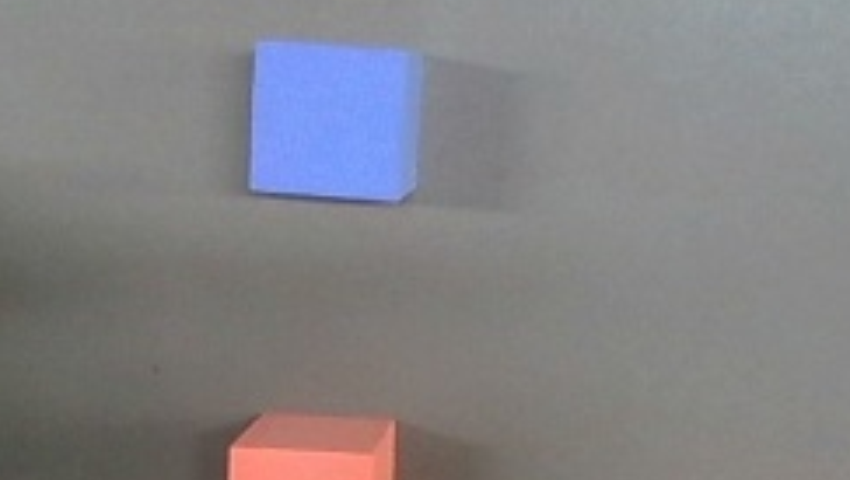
In terms of width, is the small matte sky-blue cube near column 334, row 106 larger than 5 cm?
yes
To head to the orange block near column 313, row 478, should the small matte sky-blue cube near column 334, row 106 move down or up in the image?
down
